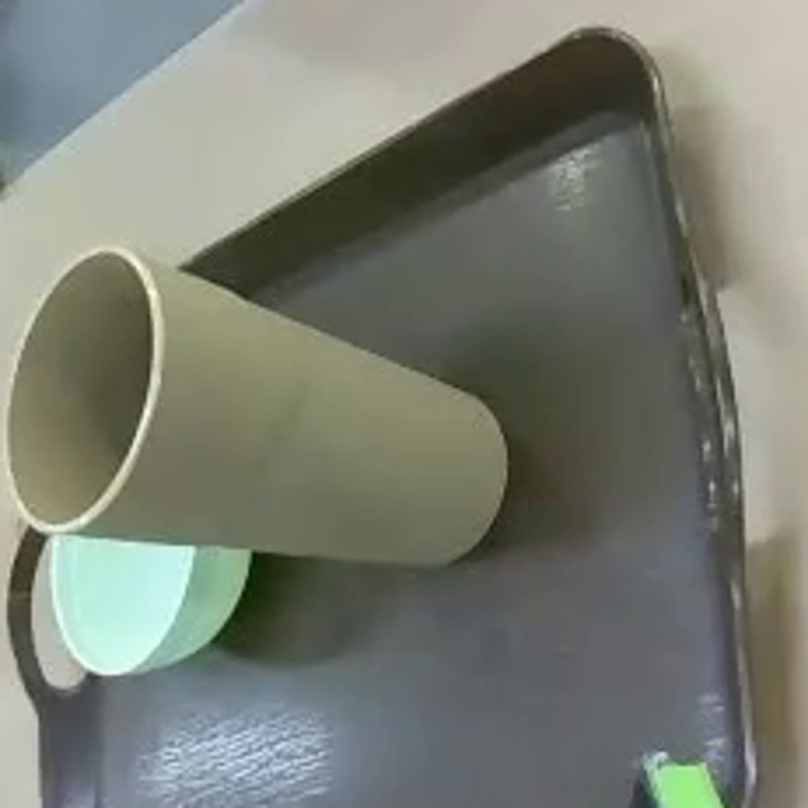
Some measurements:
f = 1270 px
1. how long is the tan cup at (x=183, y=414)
165 millimetres
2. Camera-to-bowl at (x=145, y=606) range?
526 millimetres
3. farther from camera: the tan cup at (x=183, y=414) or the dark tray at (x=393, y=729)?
The dark tray
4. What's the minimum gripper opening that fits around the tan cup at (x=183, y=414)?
69 millimetres
